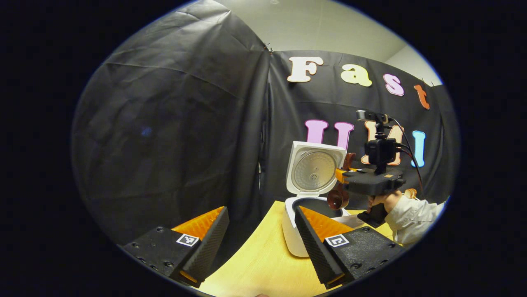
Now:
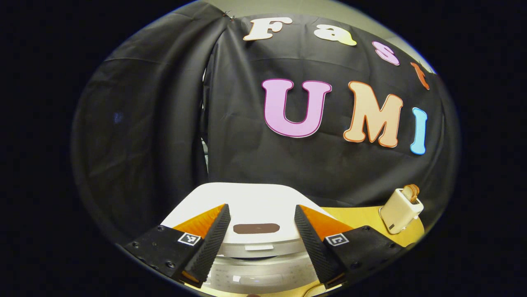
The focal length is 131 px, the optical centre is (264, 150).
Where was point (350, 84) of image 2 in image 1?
[366, 123]
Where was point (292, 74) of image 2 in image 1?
[326, 116]
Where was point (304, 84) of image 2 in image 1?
[335, 125]
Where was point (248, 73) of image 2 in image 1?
[293, 113]
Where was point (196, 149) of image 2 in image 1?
[256, 170]
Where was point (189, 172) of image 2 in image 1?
[250, 189]
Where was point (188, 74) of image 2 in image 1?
[253, 111]
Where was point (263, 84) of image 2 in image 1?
[306, 123]
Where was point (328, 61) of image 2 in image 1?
[351, 106]
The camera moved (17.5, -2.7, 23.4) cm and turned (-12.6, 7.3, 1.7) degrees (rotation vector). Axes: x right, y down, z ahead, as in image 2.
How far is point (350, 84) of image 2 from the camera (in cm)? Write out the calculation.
In image 1: (366, 123)
Lens distortion: too large to triangulate
Depth ≈ 41.5 cm
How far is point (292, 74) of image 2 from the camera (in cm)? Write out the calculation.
In image 1: (326, 116)
Lens distortion: too large to triangulate
Depth ≈ 49.6 cm
